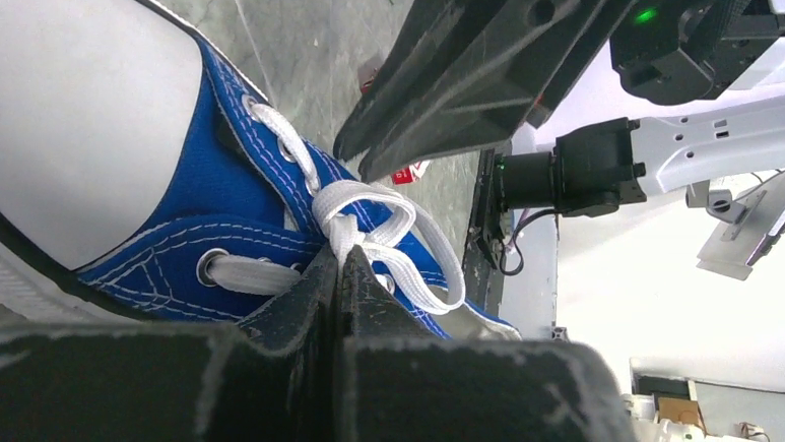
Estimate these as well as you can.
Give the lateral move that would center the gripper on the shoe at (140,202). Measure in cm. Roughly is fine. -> left by 4 cm
